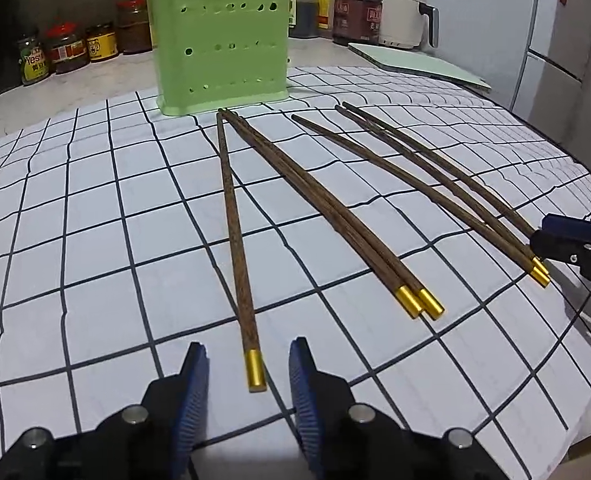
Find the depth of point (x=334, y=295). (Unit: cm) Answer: approximately 15.3 cm
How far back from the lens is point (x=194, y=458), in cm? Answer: approximately 9.3 cm
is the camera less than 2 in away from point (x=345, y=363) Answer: no
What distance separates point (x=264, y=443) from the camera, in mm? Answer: approximately 101 mm
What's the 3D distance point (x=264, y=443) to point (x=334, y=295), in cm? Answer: approximately 7.5 cm
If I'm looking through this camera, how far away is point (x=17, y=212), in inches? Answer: approximately 7.0 in
